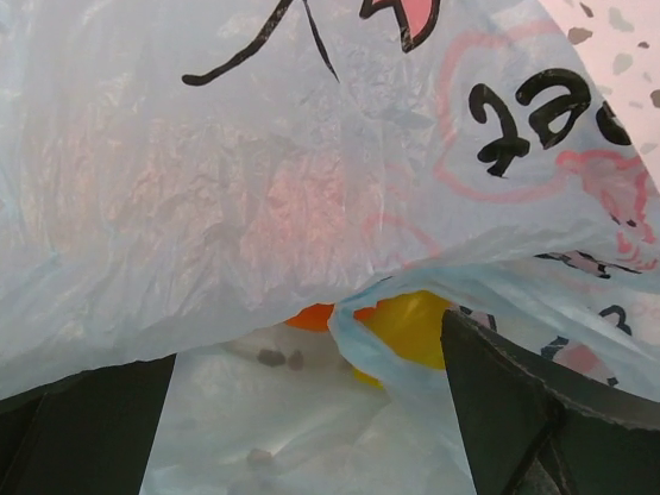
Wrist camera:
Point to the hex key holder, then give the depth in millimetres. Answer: I don't see the hex key holder anywhere in the frame.
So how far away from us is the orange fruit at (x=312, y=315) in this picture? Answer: The distance from the camera to the orange fruit at (x=312, y=315) is 225 millimetres.
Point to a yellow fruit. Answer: (x=412, y=323)
